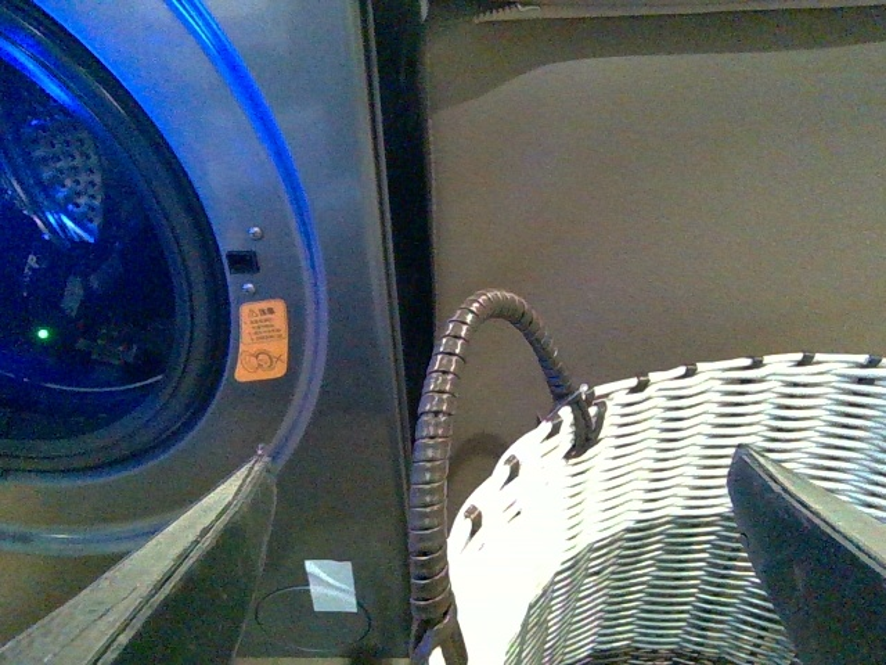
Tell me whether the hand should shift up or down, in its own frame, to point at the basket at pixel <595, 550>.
down
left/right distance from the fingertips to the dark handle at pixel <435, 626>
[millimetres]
10 to the left
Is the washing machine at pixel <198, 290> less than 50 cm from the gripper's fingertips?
yes
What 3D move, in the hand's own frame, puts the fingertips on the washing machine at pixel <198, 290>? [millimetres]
167 to the left; 81 down; 247 forward
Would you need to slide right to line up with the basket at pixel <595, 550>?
yes
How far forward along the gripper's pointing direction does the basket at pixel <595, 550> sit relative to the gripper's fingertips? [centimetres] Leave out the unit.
15.9
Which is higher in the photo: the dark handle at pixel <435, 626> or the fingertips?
the fingertips
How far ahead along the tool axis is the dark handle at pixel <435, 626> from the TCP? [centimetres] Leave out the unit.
2.1
